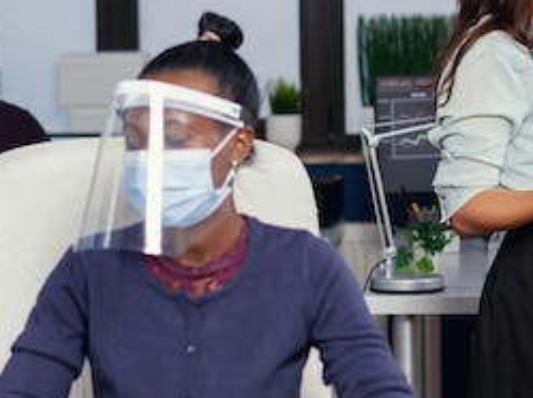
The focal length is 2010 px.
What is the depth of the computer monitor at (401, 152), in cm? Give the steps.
Opposite edges: (401, 75), (403, 224)
Real size ~ 36.9 cm
Apparent size = sqrt((403 - 401)**2 + (224 - 75)**2) = 149 px
Distance from the camera = focal length * real size / apparent size = 2010 * 36.9 / 149 = 497.8 cm
